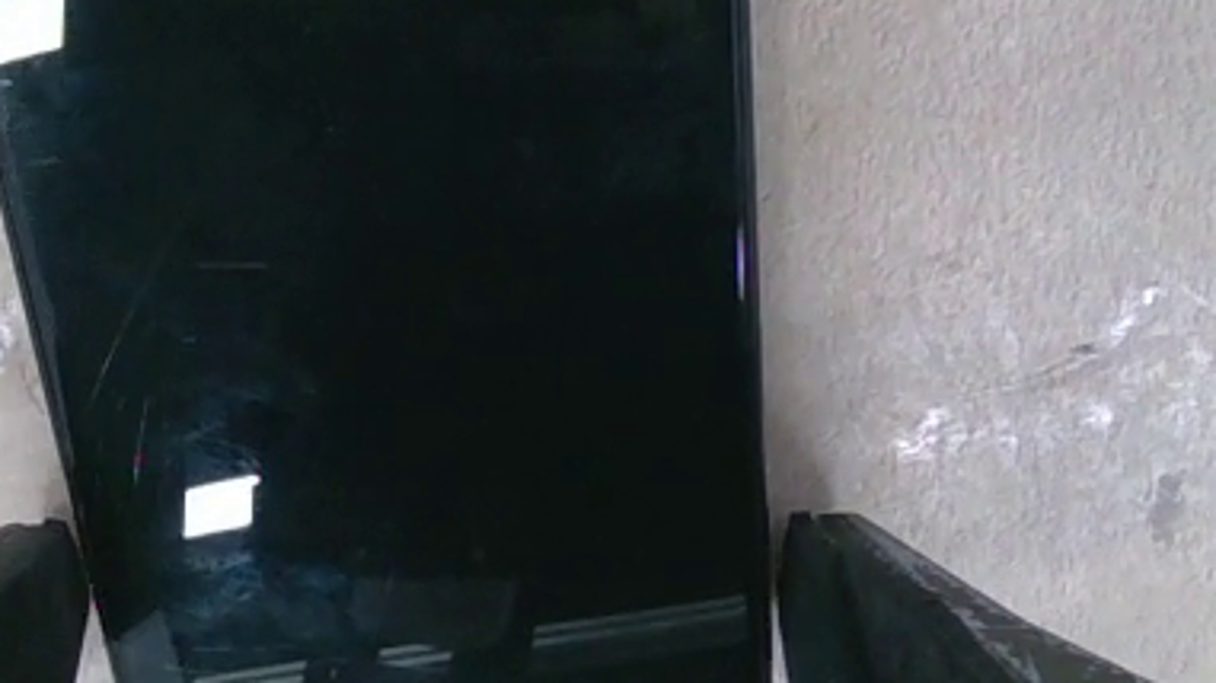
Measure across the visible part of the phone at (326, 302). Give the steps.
Physical span ≈ 7.1 cm
Edge pixels: (35, 331), (750, 260)
Span in pixels = √((750 − 35)² + (331 − 260)²) = 719 px
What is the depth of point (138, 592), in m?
0.145
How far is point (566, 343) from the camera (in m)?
0.135
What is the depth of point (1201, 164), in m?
0.136
